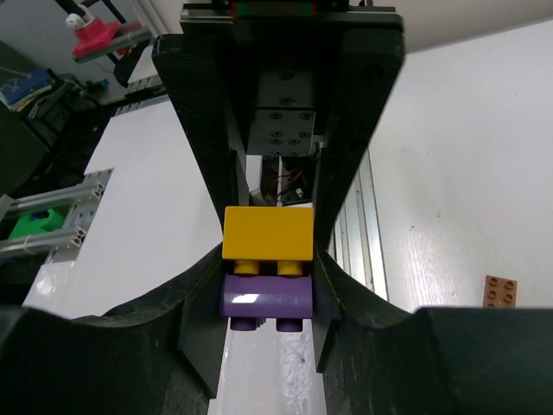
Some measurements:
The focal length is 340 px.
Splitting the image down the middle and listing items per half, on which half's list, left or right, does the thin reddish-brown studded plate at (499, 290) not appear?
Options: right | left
left
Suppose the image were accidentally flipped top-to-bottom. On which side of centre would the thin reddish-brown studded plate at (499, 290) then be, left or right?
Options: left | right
right
